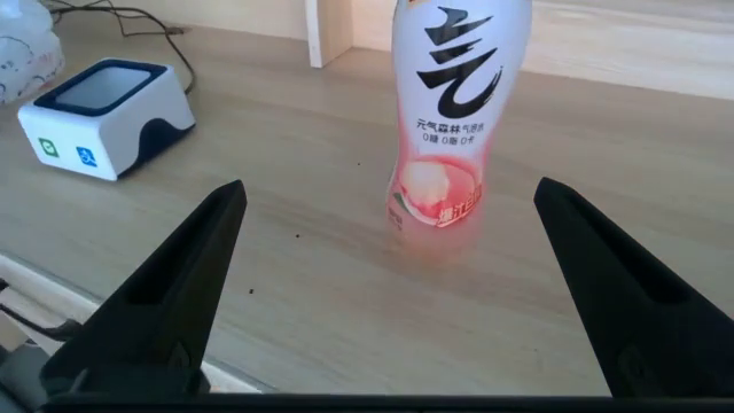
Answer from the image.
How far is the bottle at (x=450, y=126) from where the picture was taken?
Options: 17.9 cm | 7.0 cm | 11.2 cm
17.9 cm
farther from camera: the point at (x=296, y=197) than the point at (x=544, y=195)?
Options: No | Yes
Yes
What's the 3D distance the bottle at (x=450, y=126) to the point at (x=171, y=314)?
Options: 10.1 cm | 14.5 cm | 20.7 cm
14.5 cm
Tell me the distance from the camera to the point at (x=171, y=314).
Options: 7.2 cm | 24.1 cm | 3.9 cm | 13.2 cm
7.2 cm
